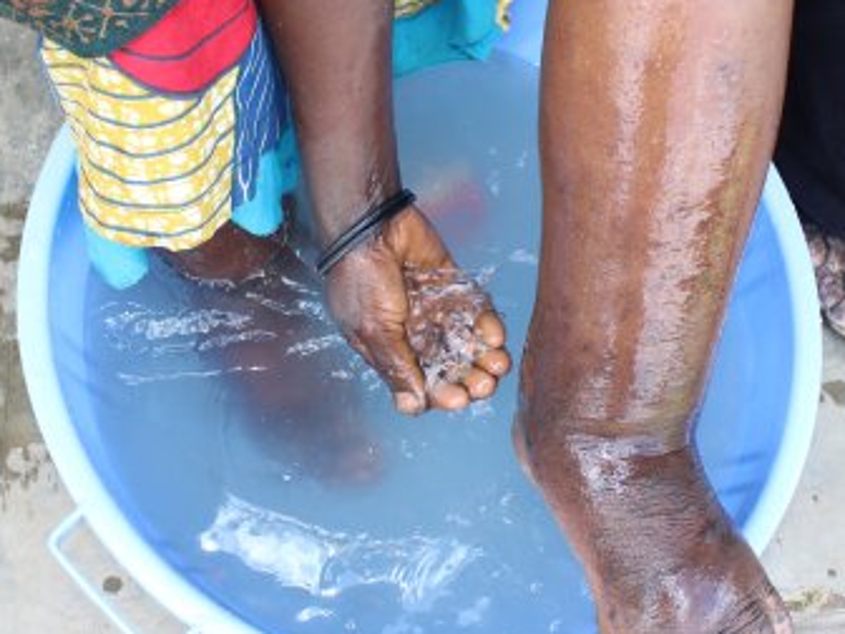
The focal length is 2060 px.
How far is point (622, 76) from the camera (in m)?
0.945
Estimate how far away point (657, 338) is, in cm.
99.8
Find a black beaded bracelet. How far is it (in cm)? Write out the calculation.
Location: (363, 227)
Opposite edges: (318, 267), (408, 189)
Size in pixels = √((408 - 318)² + (267 - 189)²) = 119 px
True size ≈ 6.7 cm
Depth = focal length × true size / size in pixels = 2060 × 6.7 / 119 = 116.0 cm
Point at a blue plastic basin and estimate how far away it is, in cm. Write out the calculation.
Location: (418, 496)
Opposite edges: (64, 481), (818, 383)
Size in pixels = √((818 - 64)² + (481 - 383)²) = 760 px
True size ≈ 44.9 cm
Depth = focal length × true size / size in pixels = 2060 × 44.9 / 760 = 121.7 cm
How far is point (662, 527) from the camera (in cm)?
104.9
